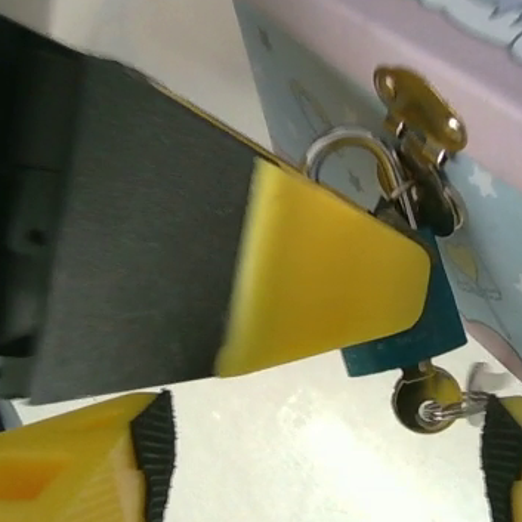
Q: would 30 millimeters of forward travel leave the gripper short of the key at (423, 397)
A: no
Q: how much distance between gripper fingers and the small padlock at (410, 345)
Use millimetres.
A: 26
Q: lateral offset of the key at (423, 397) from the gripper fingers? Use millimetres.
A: 19 right
